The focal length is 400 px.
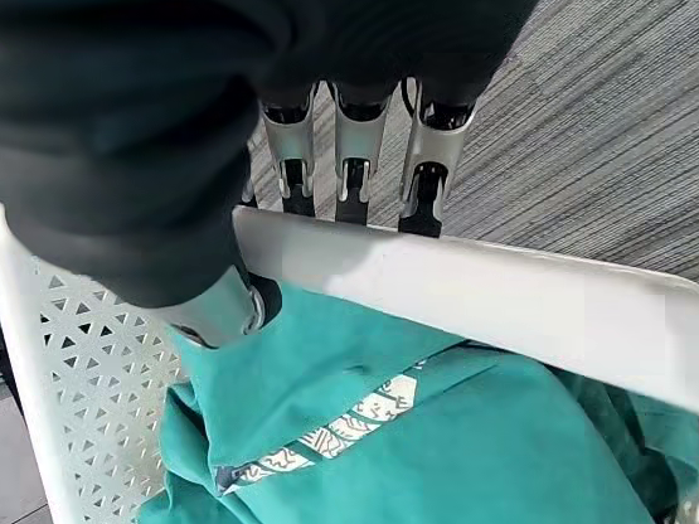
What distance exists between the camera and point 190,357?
0.485 ft

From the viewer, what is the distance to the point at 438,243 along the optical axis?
0.081 m

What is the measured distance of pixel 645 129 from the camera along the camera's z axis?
52.4cm

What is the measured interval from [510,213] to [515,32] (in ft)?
1.921

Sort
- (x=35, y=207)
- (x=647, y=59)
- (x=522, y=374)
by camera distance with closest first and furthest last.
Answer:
1. (x=35, y=207)
2. (x=522, y=374)
3. (x=647, y=59)

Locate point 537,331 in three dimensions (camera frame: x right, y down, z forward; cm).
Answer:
(3.2, 1.2, 6.9)

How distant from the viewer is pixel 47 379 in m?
0.138

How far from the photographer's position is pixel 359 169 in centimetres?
14.6

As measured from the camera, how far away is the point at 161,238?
0.193 ft

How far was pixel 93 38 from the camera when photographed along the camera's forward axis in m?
0.038

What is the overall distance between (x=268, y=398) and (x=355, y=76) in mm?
112

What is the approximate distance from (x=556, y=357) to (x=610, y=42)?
61.2 cm

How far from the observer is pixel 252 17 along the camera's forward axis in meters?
0.049

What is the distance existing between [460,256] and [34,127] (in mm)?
66

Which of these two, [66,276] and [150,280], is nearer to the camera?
[150,280]

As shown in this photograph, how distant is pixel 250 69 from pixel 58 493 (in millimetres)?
187

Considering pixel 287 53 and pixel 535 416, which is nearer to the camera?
pixel 287 53

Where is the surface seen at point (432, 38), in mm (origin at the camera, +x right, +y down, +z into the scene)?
(13, -34, 65)

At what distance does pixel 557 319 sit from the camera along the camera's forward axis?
0.068 meters

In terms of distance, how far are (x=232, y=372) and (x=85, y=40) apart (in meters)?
0.123

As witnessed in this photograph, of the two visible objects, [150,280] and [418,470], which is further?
[418,470]

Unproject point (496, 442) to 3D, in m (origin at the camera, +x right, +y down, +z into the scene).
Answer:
(0.048, 0.060, 0.130)

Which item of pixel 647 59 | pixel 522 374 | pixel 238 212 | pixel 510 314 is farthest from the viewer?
pixel 647 59
